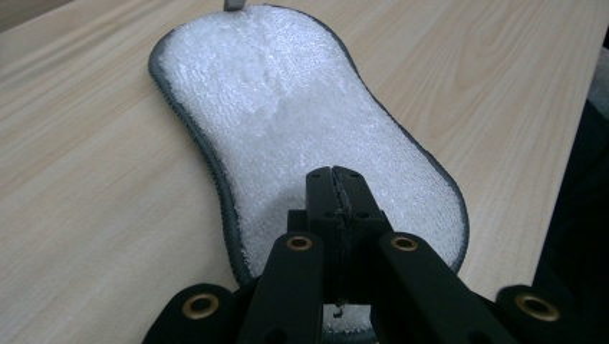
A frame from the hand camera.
(1) Guess how far the spot at (x=338, y=105) is from the lens. Give it in centimetres. No need to be exact.
Solution: In this image, the depth of the spot at (x=338, y=105) is roughly 15 centimeters.
(2) Give the depth of the spot at (x=443, y=195) relative to the camera. Give it in centimetres. No need to be exact.
Solution: Relative to the camera, the spot at (x=443, y=195) sits at a depth of 13 centimeters.
(3) Measure how far the spot at (x=481, y=222) and the spot at (x=395, y=215) are from each other. Give it in centimetres. No need to be exact.
Solution: The real-world distance between the spot at (x=481, y=222) and the spot at (x=395, y=215) is approximately 6 centimeters.
(4) What distance is there between the spot at (x=481, y=198) and the spot at (x=408, y=242)? Give it in centimetres. No need to be exact.
Solution: Measured in 3D, the distance from the spot at (x=481, y=198) to the spot at (x=408, y=242) is 10 centimeters.
(5) Identify the one closer to the camera: the spot at (x=171, y=33) or the spot at (x=395, y=215).
Solution: Checking the spot at (x=171, y=33) against the spot at (x=395, y=215), the one with less depth is the spot at (x=395, y=215).
